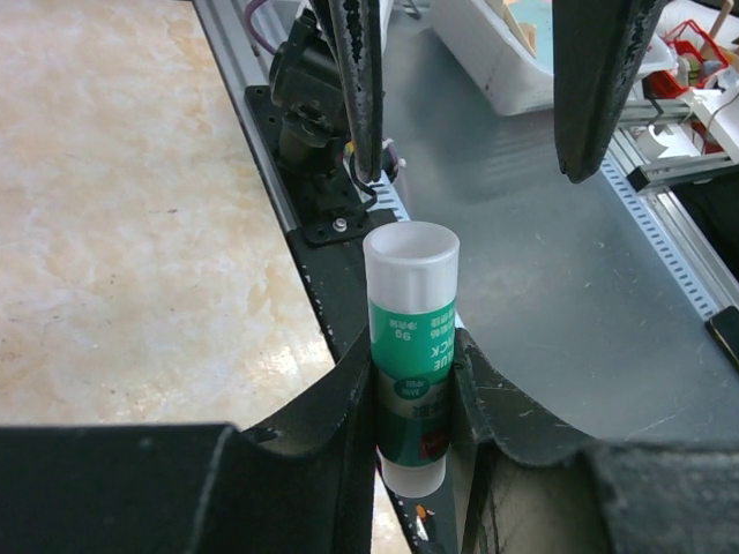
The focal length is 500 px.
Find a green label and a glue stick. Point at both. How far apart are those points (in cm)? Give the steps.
Green label: at (412, 337), depth ≈ 10.4 cm
Glue stick: at (409, 247), depth ≈ 10.1 cm
Gap in the image plane ≈ 1.9 cm
Depth gap = 10.4 − 10.1 = 0.3 cm
Straight-line distance = √(gap in the image plane² + depth gap²) = √(1.9² + 0.3²) = 1.9 cm
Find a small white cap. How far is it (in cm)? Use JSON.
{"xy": [412, 481], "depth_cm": 13.0}
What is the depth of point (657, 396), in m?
0.54
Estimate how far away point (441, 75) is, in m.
0.67
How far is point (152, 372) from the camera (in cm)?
35.7
